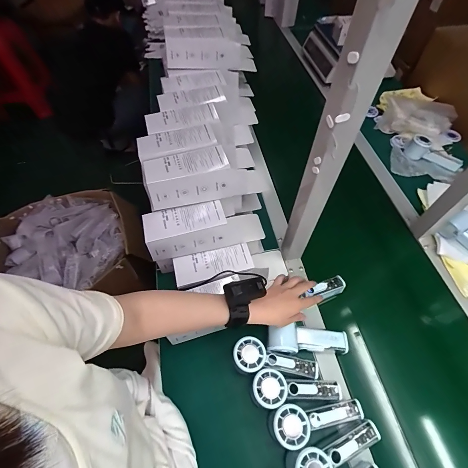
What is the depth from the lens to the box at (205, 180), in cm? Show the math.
Edge pixels: (149, 198), (262, 177)
Actual size parallel to the image plane ~ 23.8 cm
Size in pixels = sqrt((262 - 149)**2 + (198 - 177)**2) = 115 px
Focal length ~ 280 px
Distance = focal length * actual size / size in pixels = 280 * 23.8 / 115 = 57.9 cm
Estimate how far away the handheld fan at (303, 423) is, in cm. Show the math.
Edge pixels: (275, 439), (356, 399)
Actual size parallel to the image plane ~ 15.2 cm
Size in pixels = sqrt((356 - 275)**2 + (439 - 399)**2) = 90 px
Distance = focal length * actual size / size in pixels = 280 * 15.2 / 90 = 47.3 cm
